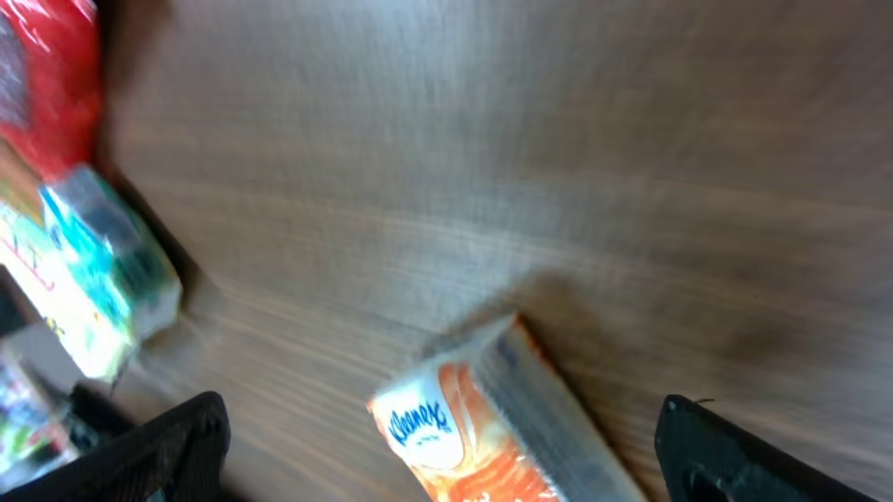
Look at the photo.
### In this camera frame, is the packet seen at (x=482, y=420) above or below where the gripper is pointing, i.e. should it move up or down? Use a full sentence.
To be aimed dead at the packet seen at (x=482, y=420), I should move in my camera view down.

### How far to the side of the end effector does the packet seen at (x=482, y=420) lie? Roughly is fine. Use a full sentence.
Centering the tool tip on the packet seen at (x=482, y=420) calls for a sideways translation of 0.01 m to the right.

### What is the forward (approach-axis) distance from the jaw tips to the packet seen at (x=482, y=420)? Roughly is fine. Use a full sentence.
The along-axis distance from the fingertips to the packet seen at (x=482, y=420) works out to 0.01 m.

